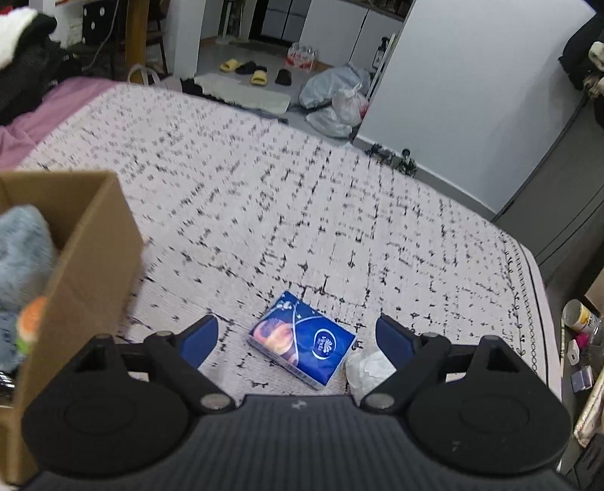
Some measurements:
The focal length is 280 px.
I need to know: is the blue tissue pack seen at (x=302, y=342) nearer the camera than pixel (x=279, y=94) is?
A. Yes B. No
A
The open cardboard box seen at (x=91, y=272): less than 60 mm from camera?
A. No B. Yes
A
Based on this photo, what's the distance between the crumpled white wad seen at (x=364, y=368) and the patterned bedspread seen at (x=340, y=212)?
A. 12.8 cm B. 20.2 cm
B
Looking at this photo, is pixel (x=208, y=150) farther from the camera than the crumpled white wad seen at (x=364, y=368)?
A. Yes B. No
A
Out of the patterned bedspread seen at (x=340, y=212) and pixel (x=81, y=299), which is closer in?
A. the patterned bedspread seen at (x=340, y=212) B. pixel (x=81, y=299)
B
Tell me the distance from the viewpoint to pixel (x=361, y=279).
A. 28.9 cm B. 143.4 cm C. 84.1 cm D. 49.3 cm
A
